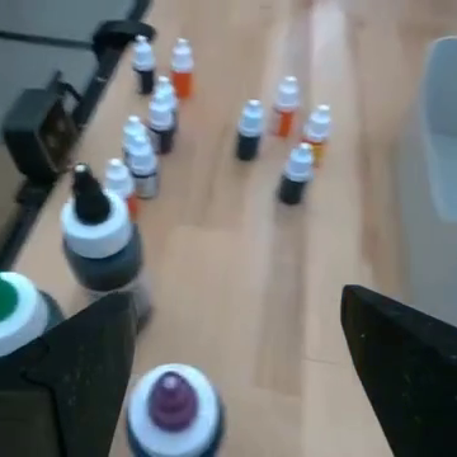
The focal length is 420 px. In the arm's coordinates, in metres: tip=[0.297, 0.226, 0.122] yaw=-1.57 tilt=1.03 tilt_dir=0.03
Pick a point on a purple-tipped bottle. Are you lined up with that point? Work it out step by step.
Purple-tipped bottle: at (175, 411)
Going straight down, the gripper lands at: (230, 424)
Error right in the image ≈ -0.019 m
Error up in the image ≈ -0.022 m (as if seen from straight overhead; perspective puts the point's pixel above the landing spot)
Image right, in the arm's axes = (cos(yaw), sin(yaw)) = (cos(-1.57), sin(-1.57)) = (0.001, -1.000)
Image up, in the arm's axes = (-sin(yaw), cos(yaw)) = (1.000, 0.001)
Move = error right × image right + error up × image up = -0.019 × (0.001, -1.000) + (-0.022) × (1.000, 0.001) = (-0.022, 0.019) m
Goal = tip + move = (0.297, 0.226) + (-0.022, 0.019) = (0.275, 0.245) m
Length of the move = √((-0.022)² + 0.019²) = 0.029 m
Lined up (within 0.02 m)? 0.029 ≥ 0.02, so no
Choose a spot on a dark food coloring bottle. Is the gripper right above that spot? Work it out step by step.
Dark food coloring bottle: at (102, 235)
Going straight down, the gripper lands at: (230, 424)
Error right in the image ≈ -0.052 m
Error up in the image ≈ 0.047 m
Image right, in the arm's axes = (cos(yaw), sin(yaw)) = (cos(-1.57), sin(-1.57)) = (0.001, -1.000)
Image up, in the arm's axes = (-sin(yaw), cos(yaw)) = (1.000, 0.001)
Move = error right × image right + error up × image up = -0.052 × (0.001, -1.000) + 0.047 × (1.000, 0.001) = (0.047, 0.052) m
Goal = tip + move = (0.297, 0.226) + (0.047, 0.052) = (0.344, 0.278) m
Length of the move = √(0.047² + 0.052²) = 0.070 m
Lined up (within 0.02 m)? 0.070 ≥ 0.02, so no
